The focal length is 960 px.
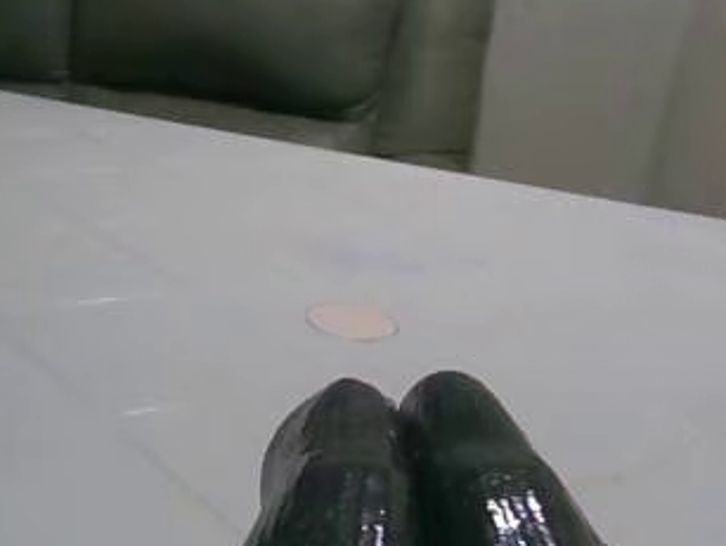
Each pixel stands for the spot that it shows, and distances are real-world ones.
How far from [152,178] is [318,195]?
0.138m

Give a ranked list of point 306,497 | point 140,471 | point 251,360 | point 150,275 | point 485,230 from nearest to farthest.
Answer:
point 306,497 → point 140,471 → point 251,360 → point 150,275 → point 485,230

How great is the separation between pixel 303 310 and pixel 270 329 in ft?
0.112

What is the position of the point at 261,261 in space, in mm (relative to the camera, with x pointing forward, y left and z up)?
(575, 62, 7)

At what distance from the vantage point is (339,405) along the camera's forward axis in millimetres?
89

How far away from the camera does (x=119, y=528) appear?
0.308 metres

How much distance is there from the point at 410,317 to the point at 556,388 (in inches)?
3.69

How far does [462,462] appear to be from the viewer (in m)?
0.076

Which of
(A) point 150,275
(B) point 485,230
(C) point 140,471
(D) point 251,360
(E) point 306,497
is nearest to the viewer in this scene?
(E) point 306,497

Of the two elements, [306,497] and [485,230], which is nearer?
[306,497]

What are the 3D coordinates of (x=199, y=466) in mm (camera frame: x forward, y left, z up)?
(351, 61, -72)

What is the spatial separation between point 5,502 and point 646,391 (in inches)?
12.09

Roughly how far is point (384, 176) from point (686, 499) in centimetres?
54.6

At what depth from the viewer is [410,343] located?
0.486m

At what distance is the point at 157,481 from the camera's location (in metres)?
0.338

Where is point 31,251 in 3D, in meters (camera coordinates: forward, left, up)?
(0.527, 0.184, 0.012)

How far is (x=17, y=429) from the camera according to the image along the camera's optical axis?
14.03 inches

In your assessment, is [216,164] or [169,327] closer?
[169,327]

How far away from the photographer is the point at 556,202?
89.1 cm

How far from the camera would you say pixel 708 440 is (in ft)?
1.431

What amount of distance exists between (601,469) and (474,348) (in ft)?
0.378

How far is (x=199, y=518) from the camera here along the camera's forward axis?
1.048 feet

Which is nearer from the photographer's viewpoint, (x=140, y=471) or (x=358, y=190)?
(x=140, y=471)
